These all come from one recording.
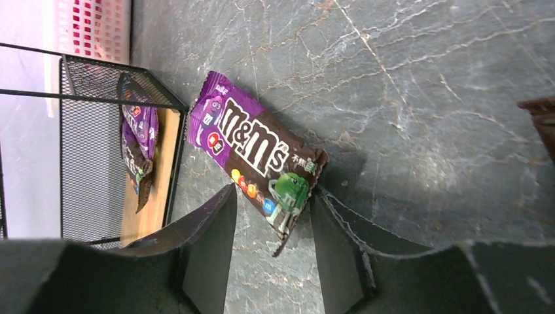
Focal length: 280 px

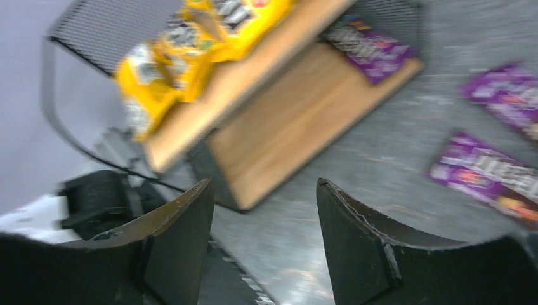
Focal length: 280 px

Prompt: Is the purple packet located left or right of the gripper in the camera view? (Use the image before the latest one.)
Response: left

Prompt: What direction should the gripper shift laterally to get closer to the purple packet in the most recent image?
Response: right

